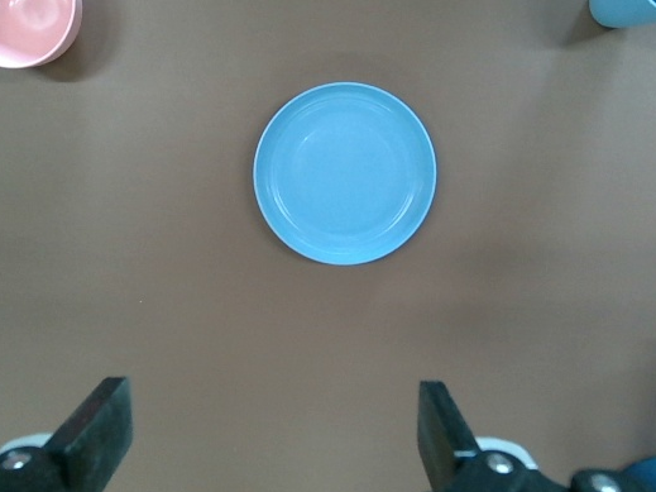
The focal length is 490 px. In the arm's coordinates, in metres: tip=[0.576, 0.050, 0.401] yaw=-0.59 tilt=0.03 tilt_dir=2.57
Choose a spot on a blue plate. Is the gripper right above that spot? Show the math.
Blue plate: at (343, 173)
Where the gripper would land: (310, 226)
Error right in the picture: about 0.038 m
Error up in the picture: about 0.059 m
Picture right, in the arm's axes = (cos(yaw), sin(yaw)) = (cos(-0.59), sin(-0.59)) = (0.831, -0.556)
Picture up, in the arm's axes = (-sin(yaw), cos(yaw)) = (0.556, 0.831)
Move = error right * picture right + error up * picture up = 0.038 * (0.831, -0.556) + 0.059 * (0.556, 0.831) = (0.064, 0.028) m
Goal = tip + move = (0.576, 0.050) + (0.064, 0.028) = (0.640, 0.078) m
Length of the move = sqrt(0.064^2 + 0.028^2) = 0.070 m
Lined up (within 0.02 m)? 0.070 >= 0.02, so no
